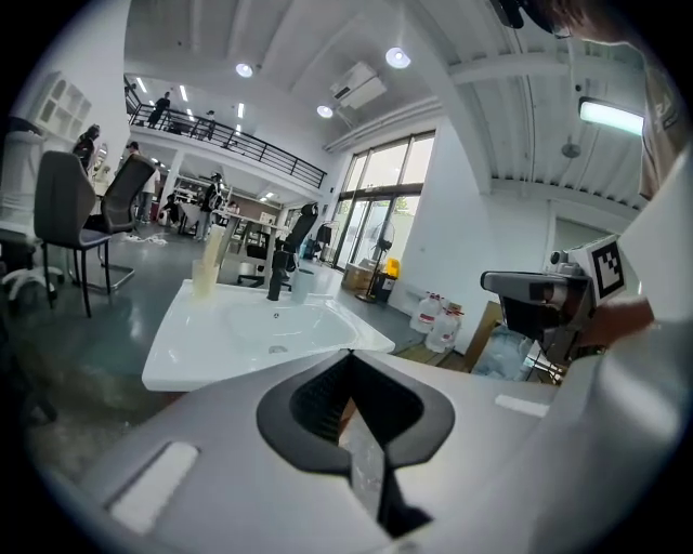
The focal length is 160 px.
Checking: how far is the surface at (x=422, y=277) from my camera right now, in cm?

I'd estimate 275.2 centimetres.

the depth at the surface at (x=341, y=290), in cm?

The camera is 292.4 centimetres from the surface at (x=341, y=290).

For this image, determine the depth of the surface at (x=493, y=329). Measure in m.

About 1.452 metres.

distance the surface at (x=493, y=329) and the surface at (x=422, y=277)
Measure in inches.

roughly 57.5 inches

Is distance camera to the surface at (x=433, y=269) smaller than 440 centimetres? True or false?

true

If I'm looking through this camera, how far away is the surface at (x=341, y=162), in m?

Depth: 5.273 metres.

